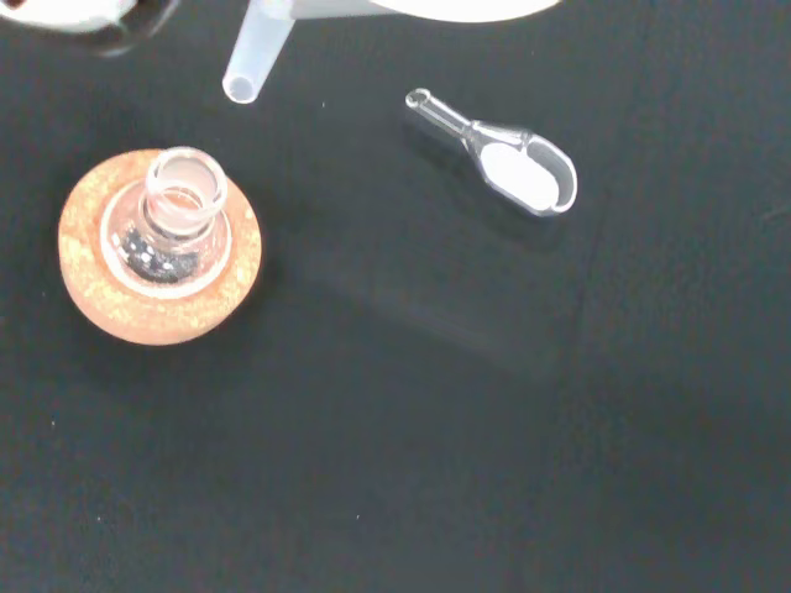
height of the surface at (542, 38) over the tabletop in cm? Its height is 0.0 cm.
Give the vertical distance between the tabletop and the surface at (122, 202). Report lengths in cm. It's 3.7 cm up.
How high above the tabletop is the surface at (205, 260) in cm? Its height is 3.6 cm.
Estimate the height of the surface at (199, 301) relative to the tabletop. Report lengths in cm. Its height is 2.9 cm.
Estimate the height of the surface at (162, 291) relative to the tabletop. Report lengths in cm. It's 3.0 cm up.
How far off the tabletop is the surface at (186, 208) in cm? Its height is 8.2 cm.
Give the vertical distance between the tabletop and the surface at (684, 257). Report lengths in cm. Its height is 0.0 cm.
